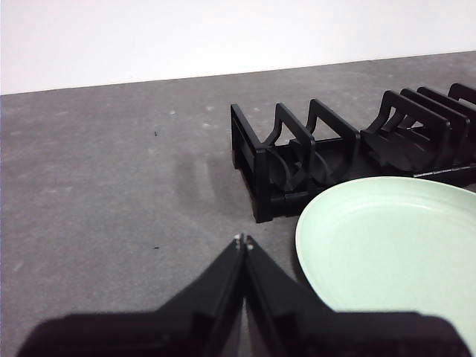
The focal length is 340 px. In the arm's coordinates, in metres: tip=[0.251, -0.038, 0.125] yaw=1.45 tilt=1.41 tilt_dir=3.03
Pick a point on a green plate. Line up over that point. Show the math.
Green plate: pixel (394, 253)
Where the gripper would land: below the picture
Error right in the picture ≈ 0.122 m
Error up in the picture ≈ 0.113 m
Picture right, in the arm's axes = (cos(yaw), sin(yaw)) = (cos(1.45), sin(1.45)) = (0.121, 0.993)
Picture up, in the arm's axes = (-sin(yaw), cos(yaw)) = (-0.993, 0.121)
Move = error right · picture right + error up · picture up = 0.122 · (0.121, 0.993) + 0.113 · (-0.993, 0.121) = (-0.097, 0.135) m
Target = tip + move = (0.251, -0.038) + (-0.097, 0.135) = (0.154, 0.097) m
Distance to move = √((-0.097)² + 0.135²) = 0.166 m
Lined up already (within 0.02 m)? 0.166 ≥ 0.02, so no
